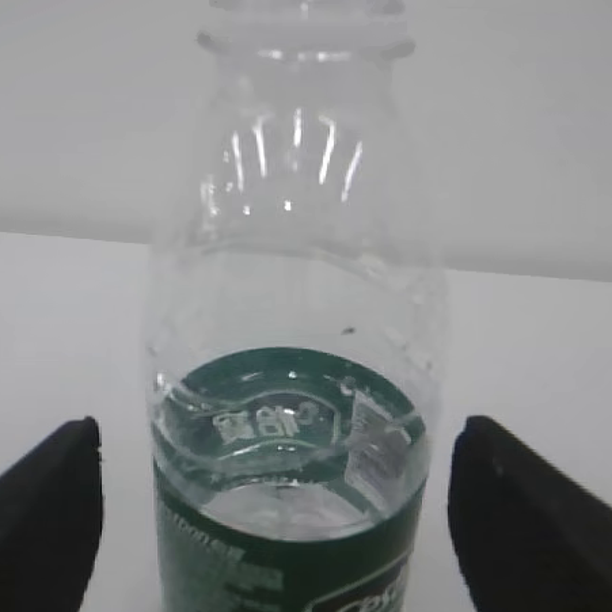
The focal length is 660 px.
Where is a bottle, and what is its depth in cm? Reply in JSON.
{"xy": [307, 548], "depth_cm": 11.9}
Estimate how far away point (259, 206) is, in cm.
38.4
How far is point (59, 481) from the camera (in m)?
0.097
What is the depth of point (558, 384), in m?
0.287
